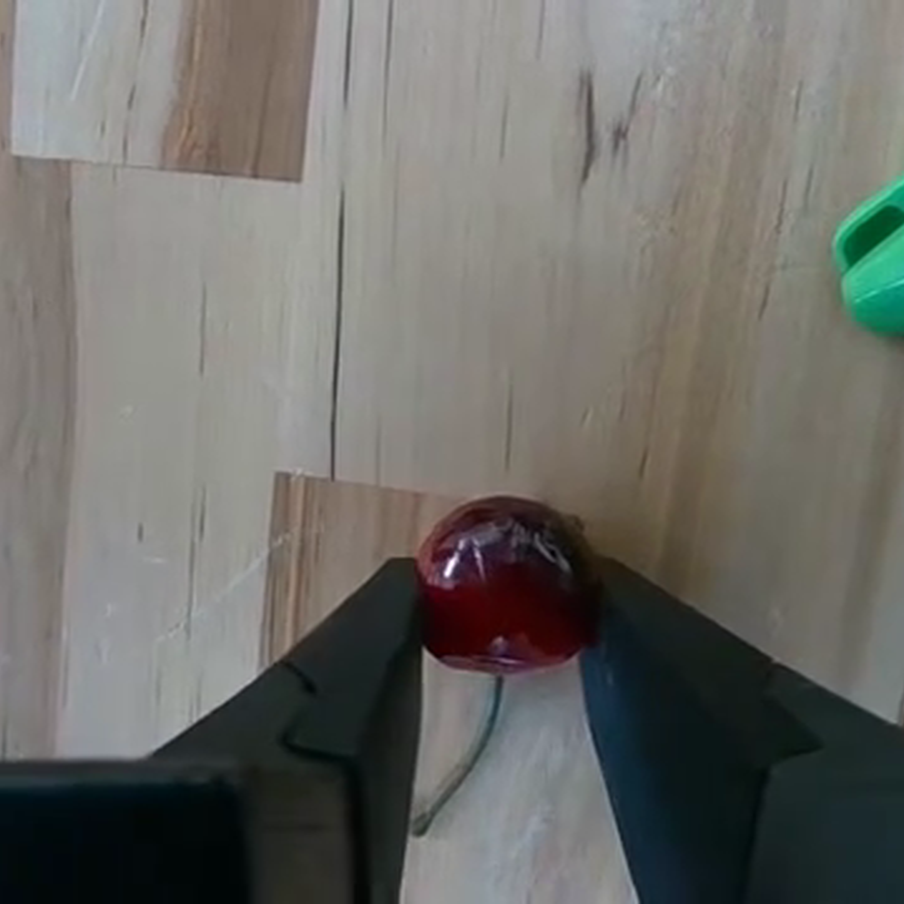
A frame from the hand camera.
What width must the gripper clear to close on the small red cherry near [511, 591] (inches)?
0.8 in
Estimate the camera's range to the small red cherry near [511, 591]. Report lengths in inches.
3.6 in
